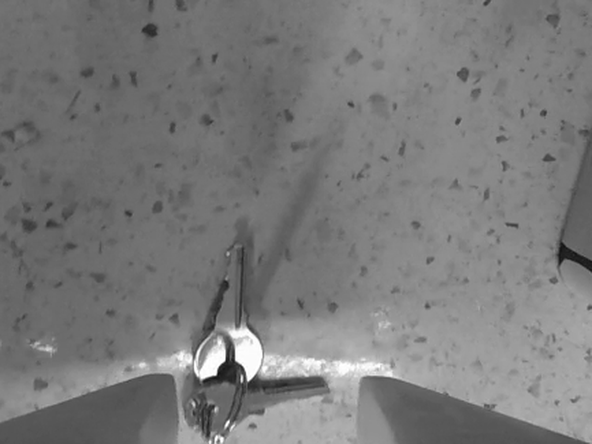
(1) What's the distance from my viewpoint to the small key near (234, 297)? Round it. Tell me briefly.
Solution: 10 cm.
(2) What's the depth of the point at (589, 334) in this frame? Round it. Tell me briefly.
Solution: Roughly 13 cm.
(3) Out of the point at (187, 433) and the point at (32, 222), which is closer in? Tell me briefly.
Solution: The point at (32, 222), it seems.
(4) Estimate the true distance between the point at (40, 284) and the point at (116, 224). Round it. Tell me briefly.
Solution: Around 2 cm, point to point.
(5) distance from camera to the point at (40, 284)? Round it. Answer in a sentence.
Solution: It's 9 cm away.
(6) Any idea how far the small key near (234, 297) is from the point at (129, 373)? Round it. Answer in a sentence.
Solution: My estimate is 3 cm.
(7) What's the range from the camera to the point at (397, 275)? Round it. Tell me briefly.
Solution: 11 cm or so.
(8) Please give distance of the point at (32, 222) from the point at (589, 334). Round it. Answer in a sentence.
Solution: The distance is about 12 cm.
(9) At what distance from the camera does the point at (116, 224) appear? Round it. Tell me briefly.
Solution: Approximately 9 cm.
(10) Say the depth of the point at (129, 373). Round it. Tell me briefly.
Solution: Approximately 10 cm.
